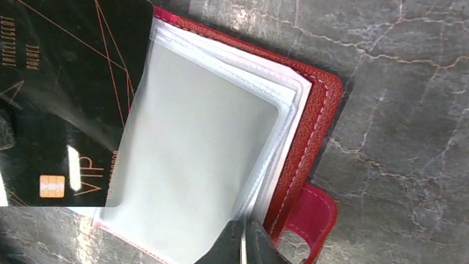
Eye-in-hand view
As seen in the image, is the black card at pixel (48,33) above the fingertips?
yes
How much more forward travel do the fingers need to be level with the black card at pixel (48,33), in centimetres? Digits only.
2.9
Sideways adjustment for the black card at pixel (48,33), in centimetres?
6.0 left
